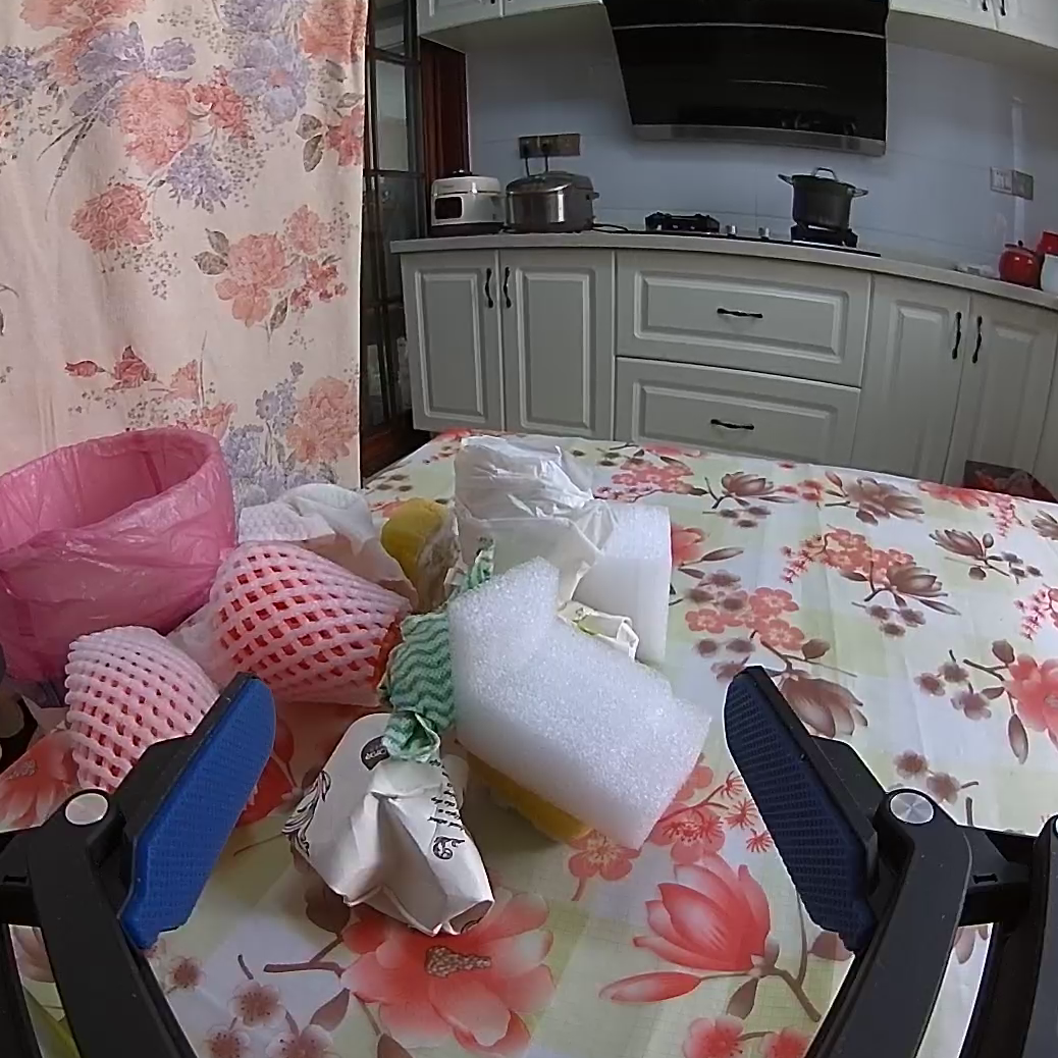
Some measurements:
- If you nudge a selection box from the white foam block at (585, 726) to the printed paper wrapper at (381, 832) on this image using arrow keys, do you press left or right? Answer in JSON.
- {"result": "left"}
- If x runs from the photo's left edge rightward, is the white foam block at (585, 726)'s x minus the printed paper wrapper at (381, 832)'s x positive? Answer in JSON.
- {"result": "yes"}
